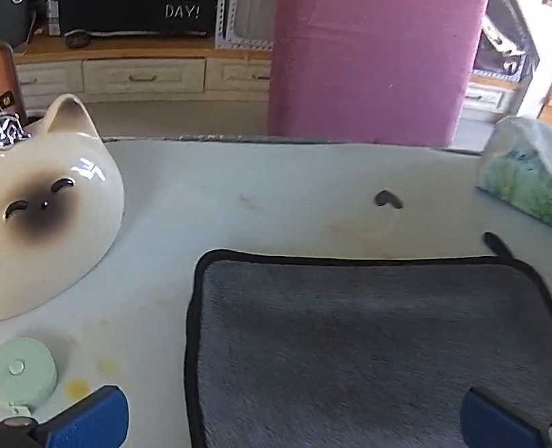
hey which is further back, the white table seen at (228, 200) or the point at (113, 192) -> the white table seen at (228, 200)
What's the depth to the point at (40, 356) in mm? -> 286 millimetres
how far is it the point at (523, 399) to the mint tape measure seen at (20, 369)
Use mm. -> 326 millimetres
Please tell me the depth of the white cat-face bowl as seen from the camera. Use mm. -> 278 millimetres
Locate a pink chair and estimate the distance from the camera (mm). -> (374, 44), 1601 millimetres
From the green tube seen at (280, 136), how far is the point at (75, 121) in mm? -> No green tube in view, so I can't say.
